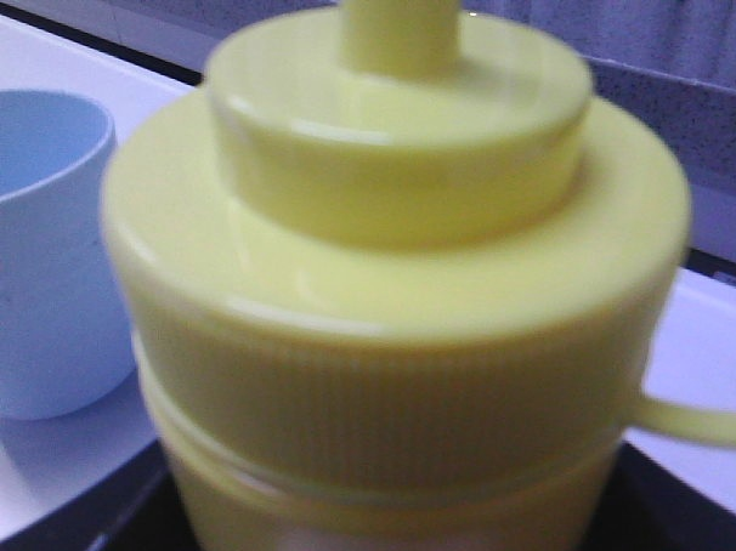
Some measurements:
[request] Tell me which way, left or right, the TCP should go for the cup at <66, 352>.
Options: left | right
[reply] left
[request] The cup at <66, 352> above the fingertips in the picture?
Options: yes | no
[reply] yes
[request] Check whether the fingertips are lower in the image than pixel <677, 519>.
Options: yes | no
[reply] no
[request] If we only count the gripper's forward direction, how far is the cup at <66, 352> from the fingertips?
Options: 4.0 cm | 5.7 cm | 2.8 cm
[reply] 5.7 cm
